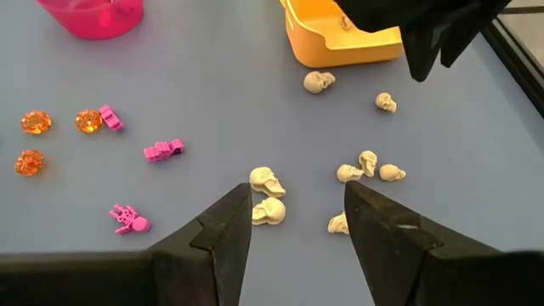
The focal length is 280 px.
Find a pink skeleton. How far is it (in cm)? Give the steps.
Location: (127, 216)
Endpoints: (128, 206), (131, 230)
Span in the image = sqrt((131 - 128)^2 + (230 - 206)^2) = 24 px
Real span ≈ 2.0 cm
Depth = focal length * real span / span in the image = 280 * 2.0 / 24 = 23.3 cm
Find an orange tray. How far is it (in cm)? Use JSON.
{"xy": [327, 46], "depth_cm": 28.4}
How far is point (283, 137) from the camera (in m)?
0.278
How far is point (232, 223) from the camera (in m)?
0.071
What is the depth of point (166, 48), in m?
0.332
